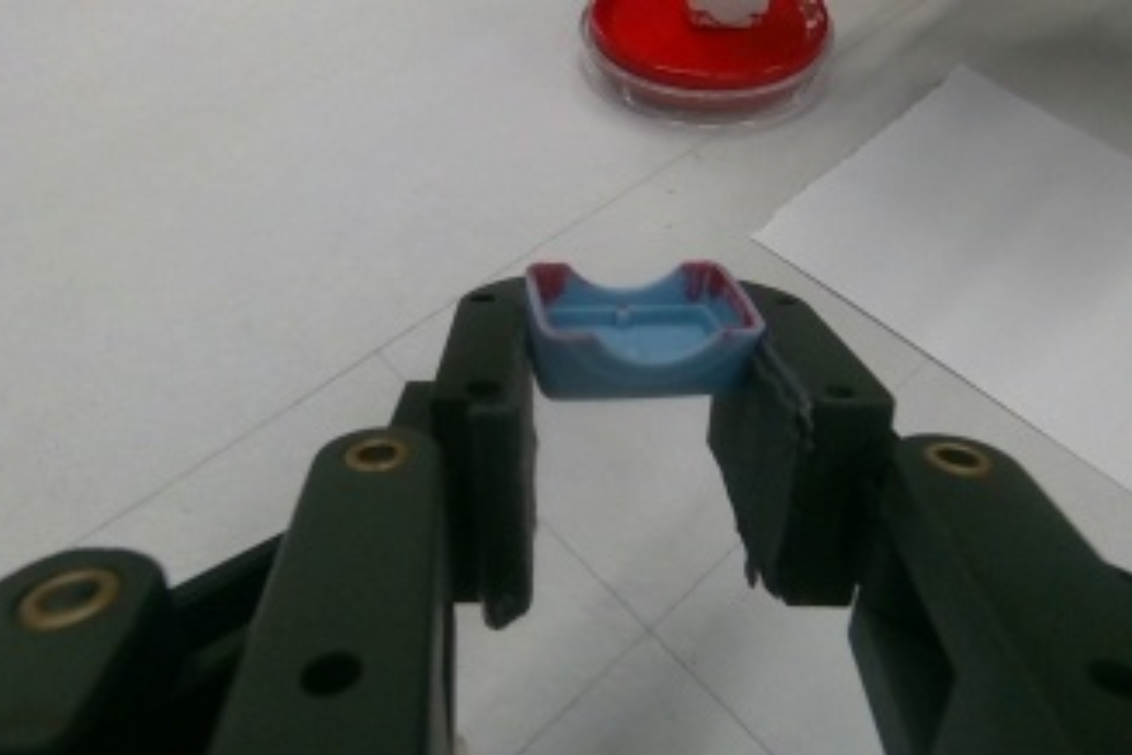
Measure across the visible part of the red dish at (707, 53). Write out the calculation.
Actual size ≈ 6.8 cm
Edges: (597, 57), (822, 57)
Apparent size = 822 - 597 = 225 px
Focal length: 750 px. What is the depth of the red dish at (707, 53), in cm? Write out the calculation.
Depth = focal length * actual size / apparent size = 750 * 6.8 / 225 = 22.7 cm
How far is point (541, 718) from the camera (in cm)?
13.4
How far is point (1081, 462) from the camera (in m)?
0.162
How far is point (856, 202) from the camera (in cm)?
20.8
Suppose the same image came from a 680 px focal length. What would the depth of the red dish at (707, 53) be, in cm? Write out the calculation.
Depth = focal length * actual size / apparent size = 680 * 6.8 / 225 = 20.6 cm
